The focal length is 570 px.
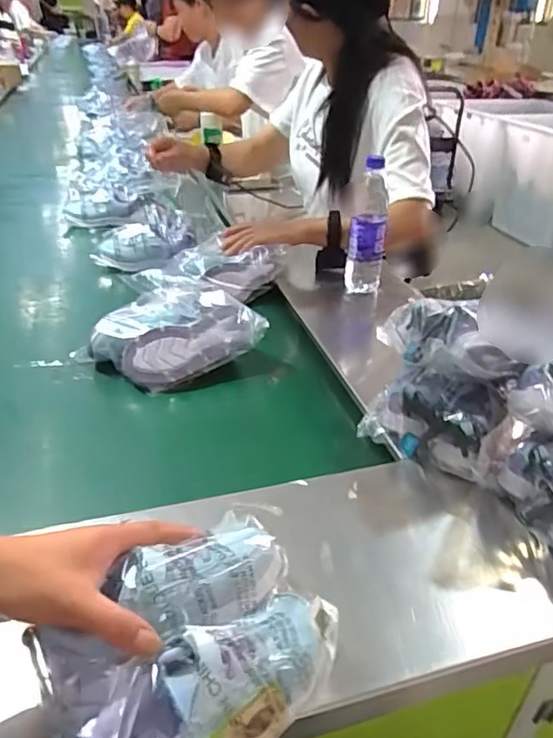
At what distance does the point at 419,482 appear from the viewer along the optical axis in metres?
0.629

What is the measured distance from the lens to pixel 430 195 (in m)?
1.120

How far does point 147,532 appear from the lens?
0.422 meters

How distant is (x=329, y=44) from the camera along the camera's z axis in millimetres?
1177

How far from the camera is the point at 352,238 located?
1043 millimetres

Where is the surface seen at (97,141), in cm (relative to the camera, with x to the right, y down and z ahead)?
(-65.1, -82.1, 214.5)

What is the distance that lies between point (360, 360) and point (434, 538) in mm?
591

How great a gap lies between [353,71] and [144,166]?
2.451ft

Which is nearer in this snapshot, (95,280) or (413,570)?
(413,570)

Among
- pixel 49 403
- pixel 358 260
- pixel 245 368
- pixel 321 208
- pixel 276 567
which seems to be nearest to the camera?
pixel 276 567

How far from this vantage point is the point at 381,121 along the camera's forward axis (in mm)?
1154

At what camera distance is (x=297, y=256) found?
60.71 inches

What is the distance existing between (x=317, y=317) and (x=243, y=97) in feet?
3.190

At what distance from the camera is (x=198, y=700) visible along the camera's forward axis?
0.337m

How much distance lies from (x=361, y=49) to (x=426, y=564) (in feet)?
3.374

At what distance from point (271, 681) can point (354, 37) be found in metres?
1.163

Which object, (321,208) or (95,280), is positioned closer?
(95,280)

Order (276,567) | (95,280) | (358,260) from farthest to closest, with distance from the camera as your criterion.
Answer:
(95,280) > (358,260) > (276,567)

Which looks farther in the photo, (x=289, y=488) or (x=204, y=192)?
(x=204, y=192)

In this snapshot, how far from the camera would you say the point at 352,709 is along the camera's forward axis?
408mm

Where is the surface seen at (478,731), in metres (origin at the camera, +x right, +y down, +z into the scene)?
(0.198, 0.356, 0.527)

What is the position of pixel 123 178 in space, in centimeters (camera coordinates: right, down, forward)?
(-44.4, -55.1, 170.6)

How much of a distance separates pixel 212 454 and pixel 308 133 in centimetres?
87.5
